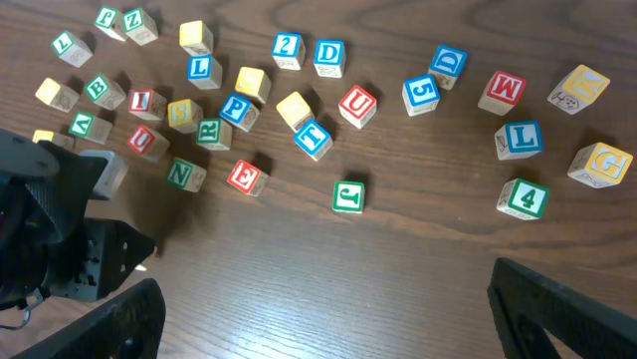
**Question:** In terms of the image's left and right, which way does the cube at x=523, y=199 go to reach the blue-lettered block at x=240, y=113? Format: JSON
**Answer:** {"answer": "left"}

**Question:** In image coordinates, must the blue-lettered block at x=240, y=113 move up or down to reach the cube at x=523, y=199? Format: JSON
**Answer:** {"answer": "down"}

**Question:** Would the gripper's fingertips be short of the cube at x=523, y=199 after a 100 mm push forward? Format: JSON
**Answer:** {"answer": true}

